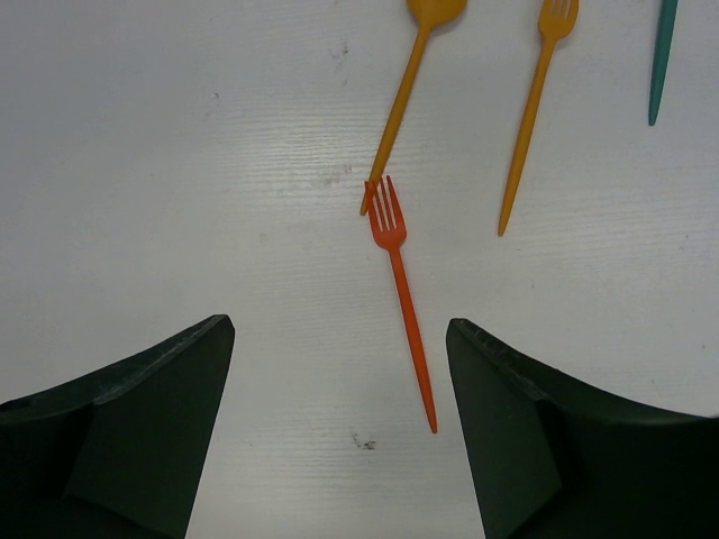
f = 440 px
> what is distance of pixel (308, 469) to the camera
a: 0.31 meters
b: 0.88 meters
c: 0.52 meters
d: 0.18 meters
a: 0.31 meters
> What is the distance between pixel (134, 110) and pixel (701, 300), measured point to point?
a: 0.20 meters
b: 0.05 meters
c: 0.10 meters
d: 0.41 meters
d: 0.41 meters
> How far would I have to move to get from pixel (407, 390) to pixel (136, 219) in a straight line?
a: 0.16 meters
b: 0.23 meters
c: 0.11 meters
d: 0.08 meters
b: 0.23 meters
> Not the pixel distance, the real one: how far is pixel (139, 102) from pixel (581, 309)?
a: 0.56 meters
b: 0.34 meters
b: 0.34 meters
